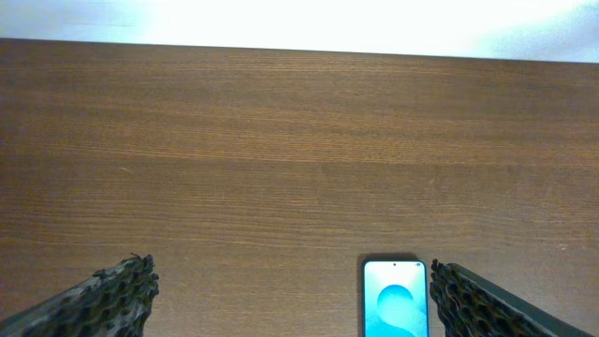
up/down in my cam frame to face the phone at (394, 299)

down

Find the left/right offset of the phone at (394, 299) relative to the tips of the gripper. I need it in cm.

11.0 cm to the right

What is the depth value of the phone at (394, 299) in cm?

about 35.2 cm

